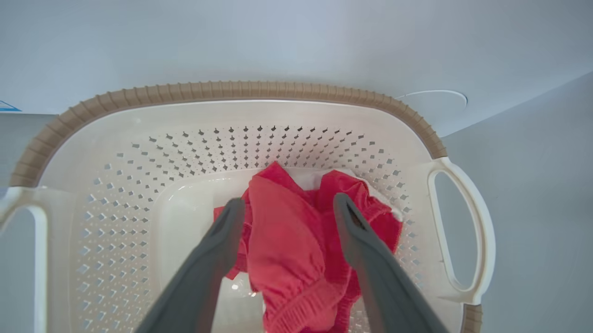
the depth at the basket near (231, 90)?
Around 15.7 cm.

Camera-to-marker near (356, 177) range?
Not in the image.

